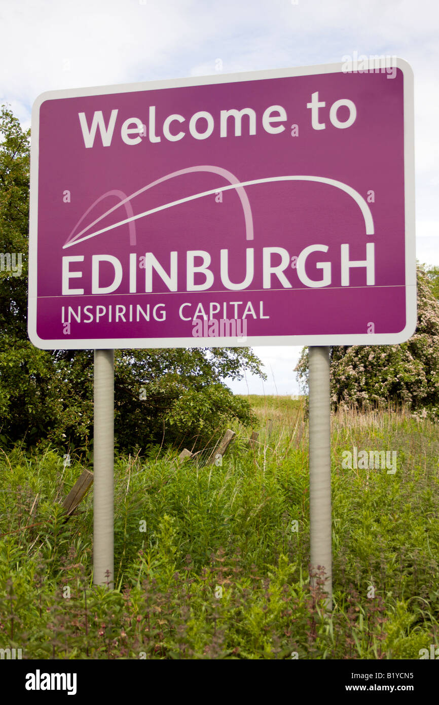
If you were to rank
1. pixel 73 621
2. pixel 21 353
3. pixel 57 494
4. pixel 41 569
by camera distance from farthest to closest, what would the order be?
pixel 21 353, pixel 57 494, pixel 41 569, pixel 73 621

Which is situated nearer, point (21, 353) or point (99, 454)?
point (99, 454)

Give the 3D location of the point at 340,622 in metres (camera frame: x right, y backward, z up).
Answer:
(0.63, -2.70, -1.40)

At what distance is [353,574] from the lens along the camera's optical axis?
3.20 meters

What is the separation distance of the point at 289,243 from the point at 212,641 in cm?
205

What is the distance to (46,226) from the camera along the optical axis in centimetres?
337

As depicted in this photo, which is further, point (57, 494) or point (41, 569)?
point (57, 494)

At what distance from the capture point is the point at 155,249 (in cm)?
319

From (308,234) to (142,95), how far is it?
1.39m

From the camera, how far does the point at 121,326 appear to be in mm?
3215

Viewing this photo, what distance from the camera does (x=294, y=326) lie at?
2.96 m

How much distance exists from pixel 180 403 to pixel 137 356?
3.74 feet

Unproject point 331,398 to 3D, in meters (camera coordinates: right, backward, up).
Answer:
(2.76, -12.84, -1.14)

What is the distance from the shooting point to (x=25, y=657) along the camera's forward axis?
90.3 inches

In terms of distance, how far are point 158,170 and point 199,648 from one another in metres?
2.60

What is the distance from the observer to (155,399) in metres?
8.60

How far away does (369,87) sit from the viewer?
296 centimetres

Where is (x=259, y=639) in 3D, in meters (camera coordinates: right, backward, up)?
(0.17, -2.27, -1.25)

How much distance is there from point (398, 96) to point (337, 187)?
0.61m

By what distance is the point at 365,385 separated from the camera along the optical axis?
12.2 metres

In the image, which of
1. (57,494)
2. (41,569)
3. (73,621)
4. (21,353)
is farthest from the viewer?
(21,353)

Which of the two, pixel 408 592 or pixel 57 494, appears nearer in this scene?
pixel 408 592

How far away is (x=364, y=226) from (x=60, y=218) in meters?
1.89
